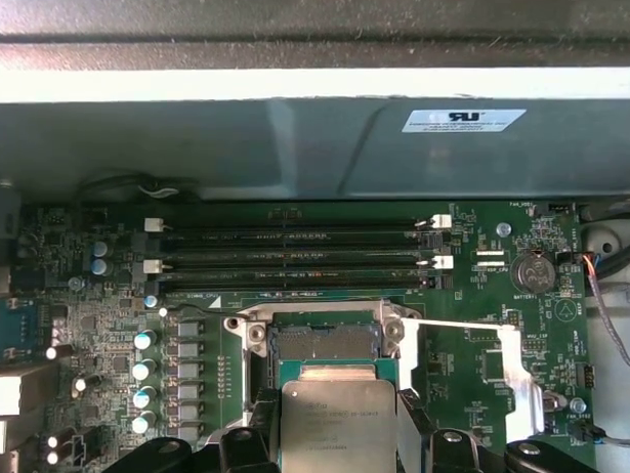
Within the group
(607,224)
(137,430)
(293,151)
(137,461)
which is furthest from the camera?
(607,224)

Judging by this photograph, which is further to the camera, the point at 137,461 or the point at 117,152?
the point at 117,152

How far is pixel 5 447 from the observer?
177 millimetres

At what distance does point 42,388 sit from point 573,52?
0.24 m

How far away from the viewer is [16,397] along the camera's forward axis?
17.7 centimetres

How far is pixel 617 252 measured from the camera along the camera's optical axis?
232mm

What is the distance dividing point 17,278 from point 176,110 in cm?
14.1

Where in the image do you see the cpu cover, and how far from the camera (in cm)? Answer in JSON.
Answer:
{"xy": [522, 376], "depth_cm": 15.7}

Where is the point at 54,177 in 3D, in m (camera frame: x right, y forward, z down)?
(-0.108, 0.167, -0.024)

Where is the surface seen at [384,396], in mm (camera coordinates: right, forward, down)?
(25, 146, 58)

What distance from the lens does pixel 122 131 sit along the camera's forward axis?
12.6cm

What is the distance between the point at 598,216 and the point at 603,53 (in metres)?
0.17

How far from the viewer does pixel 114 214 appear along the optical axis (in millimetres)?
214

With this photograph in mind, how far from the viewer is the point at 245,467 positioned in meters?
0.09

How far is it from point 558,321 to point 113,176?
234mm

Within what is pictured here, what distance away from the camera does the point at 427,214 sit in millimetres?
217

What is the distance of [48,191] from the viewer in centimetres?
18.7

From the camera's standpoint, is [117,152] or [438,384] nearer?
[117,152]
